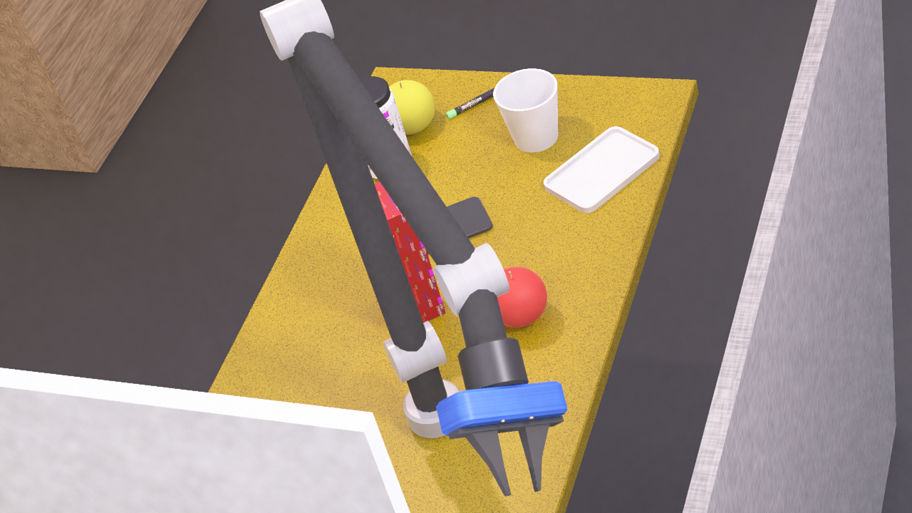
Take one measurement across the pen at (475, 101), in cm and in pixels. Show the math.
Real size ≈ 7.8 cm
Opposite edges: (447, 116), (493, 92)
Size in pixels = √((493 - 447)² + (116 - 92)²) = 52 px
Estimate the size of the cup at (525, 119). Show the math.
Real size ≈ 11.6 cm
Opposite edges: (525, 69), (525, 151)
Size in pixels = 151 - 69 = 82 px
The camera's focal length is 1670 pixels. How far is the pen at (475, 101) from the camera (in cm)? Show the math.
Distance = focal length × real size / size in pixels = 1670 × 7.8 / 52 = 250.5 cm
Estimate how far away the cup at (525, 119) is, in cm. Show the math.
Distance = focal length × real size / size in pixels = 1670 × 11.6 / 82 = 236.2 cm
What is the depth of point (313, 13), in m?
1.664
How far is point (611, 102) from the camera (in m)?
2.394
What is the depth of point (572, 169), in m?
2.307
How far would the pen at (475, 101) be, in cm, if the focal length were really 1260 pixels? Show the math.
Distance = focal length × real size / size in pixels = 1260 × 7.8 / 52 = 189.0 cm
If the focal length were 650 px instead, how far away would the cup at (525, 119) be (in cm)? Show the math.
Distance = focal length × real size / size in pixels = 650 × 11.6 / 82 = 92.0 cm
